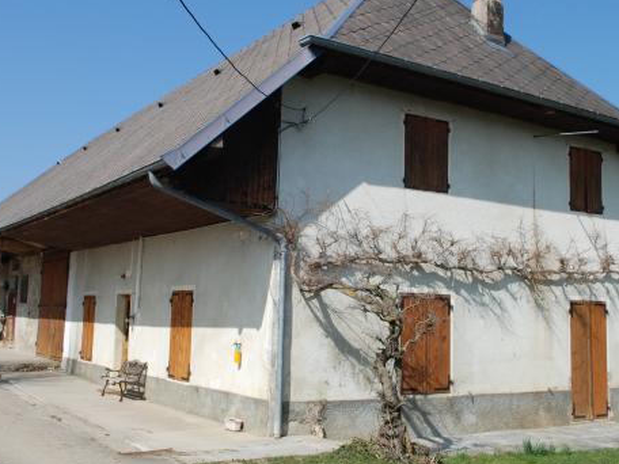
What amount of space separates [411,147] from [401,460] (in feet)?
16.6

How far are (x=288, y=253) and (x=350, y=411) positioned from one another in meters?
2.47

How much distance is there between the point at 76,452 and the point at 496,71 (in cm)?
891

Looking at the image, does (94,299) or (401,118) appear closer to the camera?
(401,118)

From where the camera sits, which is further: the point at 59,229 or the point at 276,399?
the point at 59,229

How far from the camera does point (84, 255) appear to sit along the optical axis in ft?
61.3

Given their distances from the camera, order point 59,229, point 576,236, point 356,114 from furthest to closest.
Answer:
1. point 59,229
2. point 576,236
3. point 356,114

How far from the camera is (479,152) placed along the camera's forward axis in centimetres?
1299

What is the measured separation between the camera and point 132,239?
15.7m

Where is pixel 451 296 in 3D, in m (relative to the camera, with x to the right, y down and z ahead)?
(2.28, 1.03, 12.18)

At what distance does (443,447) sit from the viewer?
10.8 metres

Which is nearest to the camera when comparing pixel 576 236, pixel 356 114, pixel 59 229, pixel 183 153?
pixel 183 153

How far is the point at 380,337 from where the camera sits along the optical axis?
11.2 meters

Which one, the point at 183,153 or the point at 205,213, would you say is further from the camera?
the point at 205,213

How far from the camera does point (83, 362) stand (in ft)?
59.1

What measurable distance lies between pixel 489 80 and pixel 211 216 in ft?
16.4

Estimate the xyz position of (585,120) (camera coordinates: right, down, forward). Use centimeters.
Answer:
(505, -205, 1370)

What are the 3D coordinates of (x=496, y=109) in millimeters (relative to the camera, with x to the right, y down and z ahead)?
(3256, -2145, 13105)

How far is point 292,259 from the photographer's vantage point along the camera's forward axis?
34.8ft

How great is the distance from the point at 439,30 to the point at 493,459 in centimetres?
738

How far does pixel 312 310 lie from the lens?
10.8m

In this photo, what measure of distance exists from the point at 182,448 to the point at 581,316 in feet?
26.4

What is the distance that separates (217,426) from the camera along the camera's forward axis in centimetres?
1146
